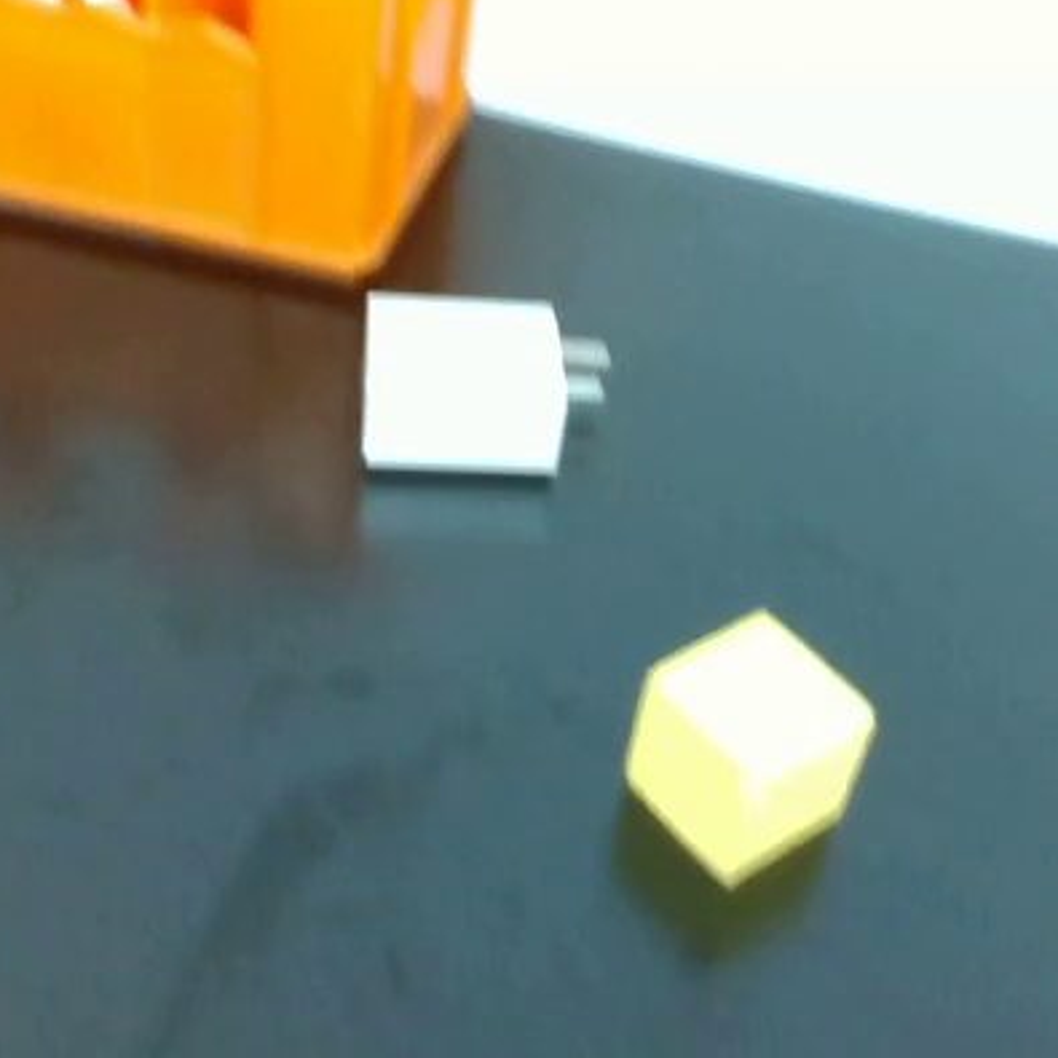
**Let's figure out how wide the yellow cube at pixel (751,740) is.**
roughly 5.1 cm

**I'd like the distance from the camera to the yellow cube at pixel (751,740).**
About 34.2 cm from the camera.

